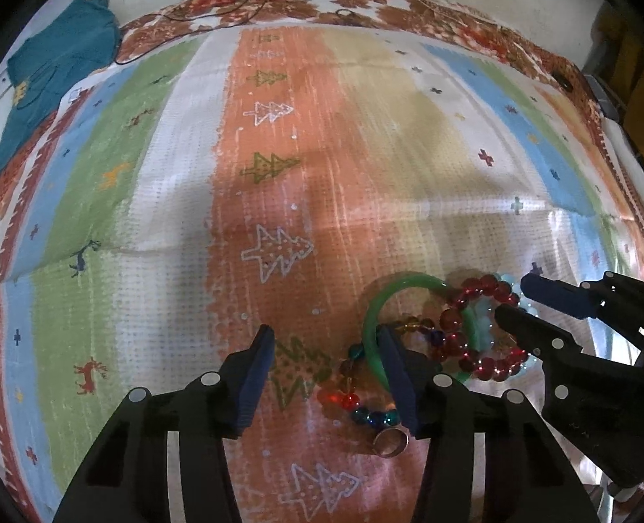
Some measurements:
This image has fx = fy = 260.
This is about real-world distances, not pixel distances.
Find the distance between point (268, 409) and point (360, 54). Approx. 38.2 centimetres.
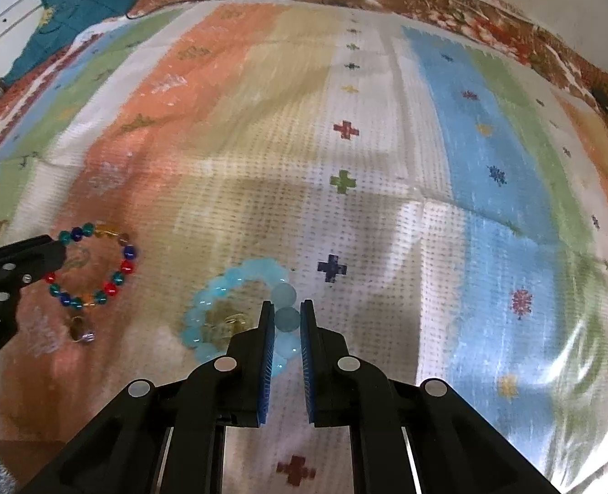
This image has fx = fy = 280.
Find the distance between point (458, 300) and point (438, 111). Approx. 18.2 centimetres.
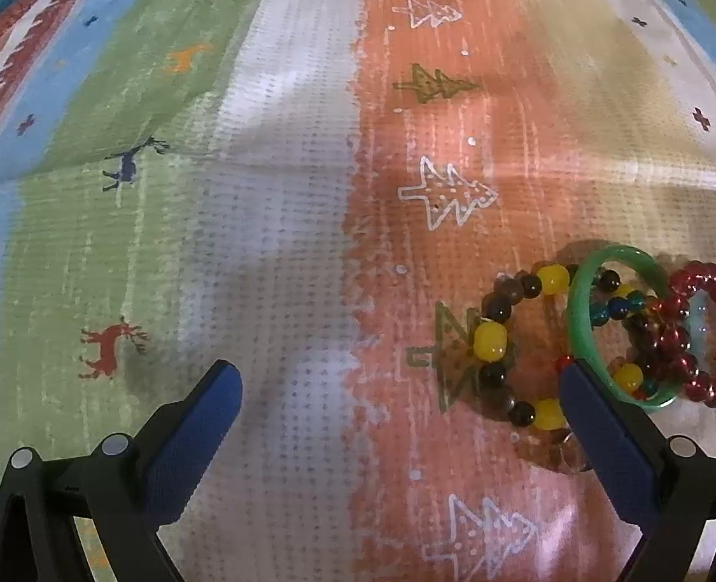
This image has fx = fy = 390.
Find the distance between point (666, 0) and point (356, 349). Approx. 46.9 centimetres.
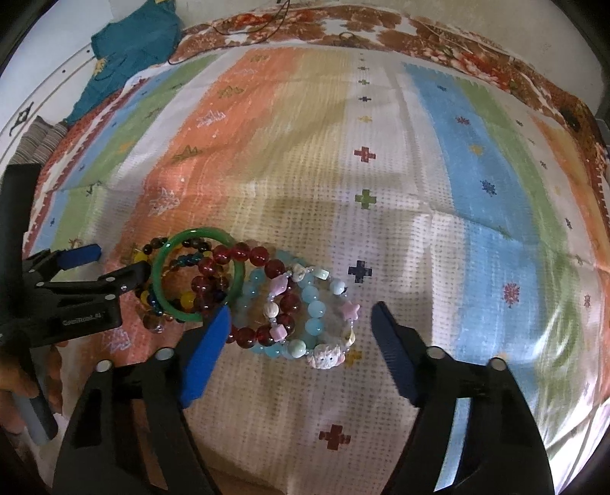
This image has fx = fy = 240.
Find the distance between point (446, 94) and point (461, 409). Approx. 41.6 centimetres.
